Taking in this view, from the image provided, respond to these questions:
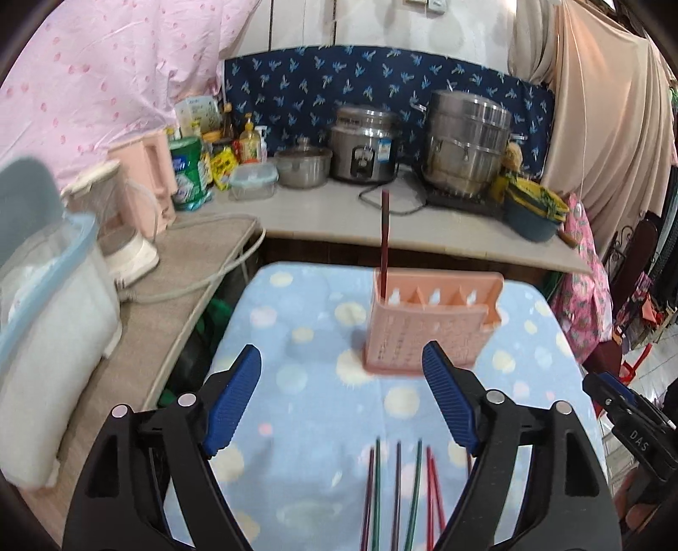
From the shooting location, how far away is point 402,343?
1.031 ft

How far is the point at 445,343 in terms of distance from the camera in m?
0.311

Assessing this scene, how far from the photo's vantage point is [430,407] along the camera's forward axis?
12.43 inches

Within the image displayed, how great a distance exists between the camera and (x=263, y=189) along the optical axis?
2.310ft

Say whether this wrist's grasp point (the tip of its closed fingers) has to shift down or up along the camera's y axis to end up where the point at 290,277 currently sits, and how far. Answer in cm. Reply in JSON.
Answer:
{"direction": "up", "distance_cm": 2.9}

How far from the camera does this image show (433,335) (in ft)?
0.982

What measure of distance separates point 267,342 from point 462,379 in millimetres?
359

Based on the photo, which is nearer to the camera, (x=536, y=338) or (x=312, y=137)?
(x=536, y=338)

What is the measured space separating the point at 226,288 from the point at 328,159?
1.641 feet

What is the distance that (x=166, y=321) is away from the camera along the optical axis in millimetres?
330

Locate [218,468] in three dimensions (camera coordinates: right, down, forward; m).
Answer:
(-0.151, 0.241, 0.231)

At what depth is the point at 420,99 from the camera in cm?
82.5

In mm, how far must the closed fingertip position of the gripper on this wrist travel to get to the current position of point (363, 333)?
299

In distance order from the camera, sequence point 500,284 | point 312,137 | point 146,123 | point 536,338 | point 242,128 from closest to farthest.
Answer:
1. point 500,284
2. point 536,338
3. point 146,123
4. point 242,128
5. point 312,137

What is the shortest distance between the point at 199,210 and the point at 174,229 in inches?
6.06

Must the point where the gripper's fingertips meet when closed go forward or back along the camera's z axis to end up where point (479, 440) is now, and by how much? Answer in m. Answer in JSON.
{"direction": "back", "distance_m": 0.075}

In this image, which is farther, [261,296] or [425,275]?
[261,296]

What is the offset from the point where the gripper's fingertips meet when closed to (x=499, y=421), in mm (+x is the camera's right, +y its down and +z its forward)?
(47, 8, -73)

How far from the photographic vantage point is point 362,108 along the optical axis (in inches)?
27.12

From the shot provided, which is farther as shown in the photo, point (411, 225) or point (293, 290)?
point (411, 225)

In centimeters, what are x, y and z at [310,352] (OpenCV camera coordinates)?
(-4.5, 11.9, 38.8)

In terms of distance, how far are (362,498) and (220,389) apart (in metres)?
0.273

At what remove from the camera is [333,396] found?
33.1 centimetres

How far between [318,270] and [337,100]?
2.510 ft

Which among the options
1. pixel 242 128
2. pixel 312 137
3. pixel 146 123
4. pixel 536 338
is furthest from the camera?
pixel 312 137

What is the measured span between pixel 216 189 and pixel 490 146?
886 mm

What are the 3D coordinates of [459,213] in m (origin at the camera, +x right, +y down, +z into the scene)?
(0.371, -0.191, 0.737)
